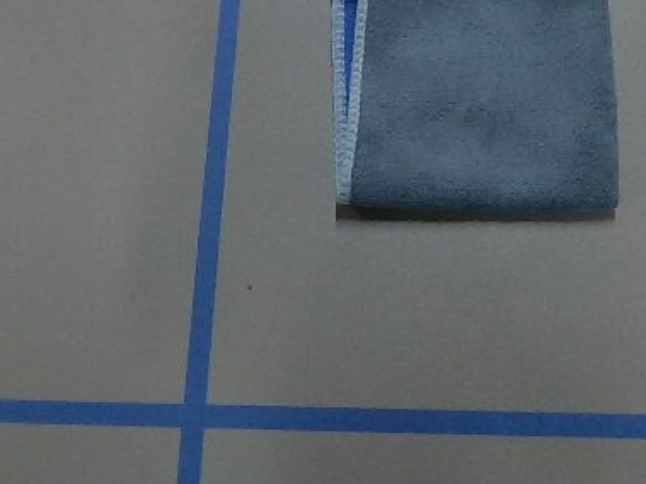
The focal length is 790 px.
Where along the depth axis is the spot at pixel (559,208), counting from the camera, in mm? 343 mm
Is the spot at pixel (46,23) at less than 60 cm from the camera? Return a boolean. true
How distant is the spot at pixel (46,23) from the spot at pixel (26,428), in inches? 7.9 in
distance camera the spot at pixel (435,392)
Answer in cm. 33.7 cm
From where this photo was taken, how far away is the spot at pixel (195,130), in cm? 37.8 cm
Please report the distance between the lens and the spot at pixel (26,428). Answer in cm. 35.1 cm
